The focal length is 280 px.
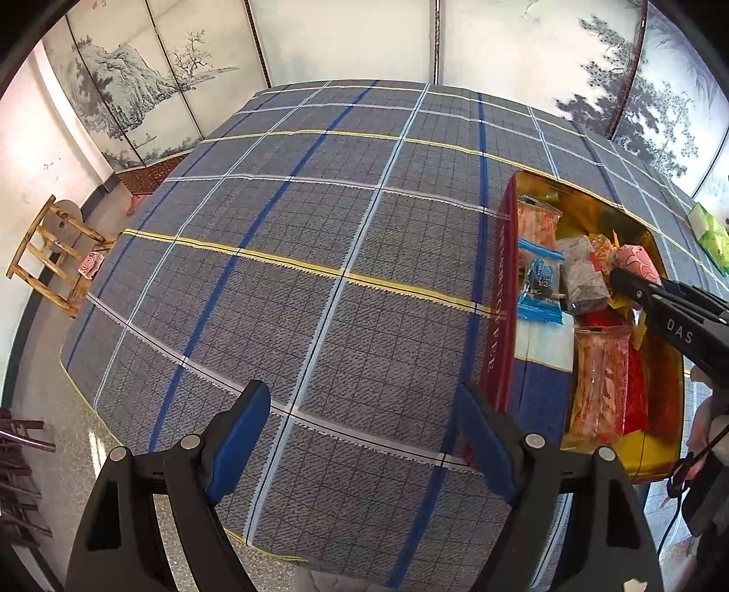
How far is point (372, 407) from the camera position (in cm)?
17.0

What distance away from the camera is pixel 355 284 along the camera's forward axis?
0.21 m

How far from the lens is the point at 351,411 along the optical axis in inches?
6.71

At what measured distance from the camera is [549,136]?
12.55 inches

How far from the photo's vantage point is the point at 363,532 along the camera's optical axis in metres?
0.13

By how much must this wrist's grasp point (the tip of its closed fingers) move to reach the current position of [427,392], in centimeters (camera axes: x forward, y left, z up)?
(4.2, -4.2, -1.9)

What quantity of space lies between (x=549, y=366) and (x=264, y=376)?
196 mm

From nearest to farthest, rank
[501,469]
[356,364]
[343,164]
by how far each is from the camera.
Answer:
[501,469], [356,364], [343,164]

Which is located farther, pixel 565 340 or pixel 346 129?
pixel 346 129

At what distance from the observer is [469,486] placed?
14.2 centimetres

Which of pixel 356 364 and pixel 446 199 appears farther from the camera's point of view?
pixel 446 199

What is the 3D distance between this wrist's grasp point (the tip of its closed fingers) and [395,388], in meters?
0.05

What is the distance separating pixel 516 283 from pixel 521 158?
25.6 cm

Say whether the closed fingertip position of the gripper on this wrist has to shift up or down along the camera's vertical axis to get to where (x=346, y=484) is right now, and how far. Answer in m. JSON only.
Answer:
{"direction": "down", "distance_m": 0.073}

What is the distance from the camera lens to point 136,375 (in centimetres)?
19.0

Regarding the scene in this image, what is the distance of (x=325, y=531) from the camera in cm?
13.4

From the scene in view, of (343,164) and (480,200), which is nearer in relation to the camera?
(480,200)

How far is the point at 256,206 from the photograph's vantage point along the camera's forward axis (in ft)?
0.88

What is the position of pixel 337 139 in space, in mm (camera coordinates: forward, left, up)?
(317, 33, 222)

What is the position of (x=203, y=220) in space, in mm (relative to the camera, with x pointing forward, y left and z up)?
(269, 179, 101)

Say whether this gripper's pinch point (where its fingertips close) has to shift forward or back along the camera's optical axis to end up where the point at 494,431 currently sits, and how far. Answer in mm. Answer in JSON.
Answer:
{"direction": "back", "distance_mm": 53}

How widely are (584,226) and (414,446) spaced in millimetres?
263

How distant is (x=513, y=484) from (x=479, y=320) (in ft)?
0.48

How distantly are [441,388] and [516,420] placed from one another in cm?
5.4

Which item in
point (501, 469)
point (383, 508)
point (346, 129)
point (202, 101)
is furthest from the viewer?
point (202, 101)

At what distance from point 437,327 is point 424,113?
0.35 m

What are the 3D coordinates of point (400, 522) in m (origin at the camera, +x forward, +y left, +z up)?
(0.135, -0.023, -0.131)
